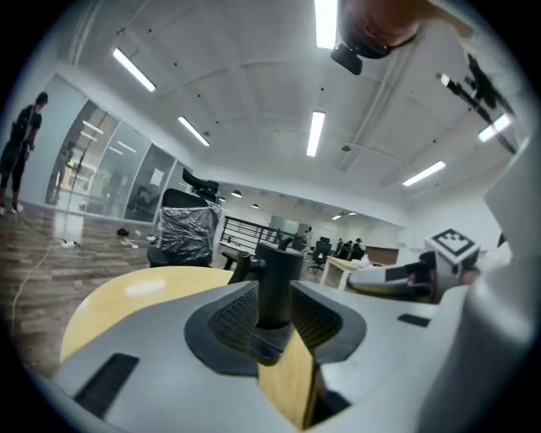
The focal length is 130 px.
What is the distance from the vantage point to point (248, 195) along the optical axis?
619.4cm

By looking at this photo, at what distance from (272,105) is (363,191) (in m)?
3.770

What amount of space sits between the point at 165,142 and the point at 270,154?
11.893ft

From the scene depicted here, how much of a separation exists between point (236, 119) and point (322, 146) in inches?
108.00

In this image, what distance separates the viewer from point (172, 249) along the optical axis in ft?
2.522

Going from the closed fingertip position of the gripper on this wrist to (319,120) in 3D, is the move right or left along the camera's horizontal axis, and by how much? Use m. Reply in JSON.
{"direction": "right", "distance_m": 0.808}

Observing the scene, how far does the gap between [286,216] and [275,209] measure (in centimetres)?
65.7

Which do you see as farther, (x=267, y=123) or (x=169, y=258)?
(x=267, y=123)

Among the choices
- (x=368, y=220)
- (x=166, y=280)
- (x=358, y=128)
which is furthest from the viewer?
(x=368, y=220)

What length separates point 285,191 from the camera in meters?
4.130

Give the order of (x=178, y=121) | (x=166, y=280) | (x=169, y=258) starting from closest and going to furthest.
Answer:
1. (x=166, y=280)
2. (x=169, y=258)
3. (x=178, y=121)

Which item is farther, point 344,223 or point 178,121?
point 344,223

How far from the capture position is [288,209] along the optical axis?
229.79 inches

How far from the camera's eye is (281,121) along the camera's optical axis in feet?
9.874

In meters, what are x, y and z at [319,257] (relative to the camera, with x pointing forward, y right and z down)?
(3.982, 1.562, 1.347)

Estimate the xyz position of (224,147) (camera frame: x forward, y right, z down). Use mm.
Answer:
(4648, -1930, -2828)

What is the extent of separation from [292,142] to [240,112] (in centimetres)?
177.8

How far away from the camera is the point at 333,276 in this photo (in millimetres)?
3778

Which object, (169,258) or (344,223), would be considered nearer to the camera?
(169,258)

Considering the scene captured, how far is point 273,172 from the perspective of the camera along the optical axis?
14.010ft

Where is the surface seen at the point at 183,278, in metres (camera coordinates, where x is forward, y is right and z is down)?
(0.333, -0.281, 0.196)

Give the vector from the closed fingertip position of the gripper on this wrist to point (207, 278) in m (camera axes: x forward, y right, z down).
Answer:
(0.283, -0.232, 0.162)

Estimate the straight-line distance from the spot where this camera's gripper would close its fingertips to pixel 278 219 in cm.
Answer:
562.8

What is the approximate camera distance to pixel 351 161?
3285mm

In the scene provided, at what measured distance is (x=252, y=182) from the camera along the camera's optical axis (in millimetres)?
4359

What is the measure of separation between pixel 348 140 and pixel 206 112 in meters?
4.275

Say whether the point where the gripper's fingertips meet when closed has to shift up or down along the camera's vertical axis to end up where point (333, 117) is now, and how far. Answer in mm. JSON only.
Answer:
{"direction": "up", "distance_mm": 2360}
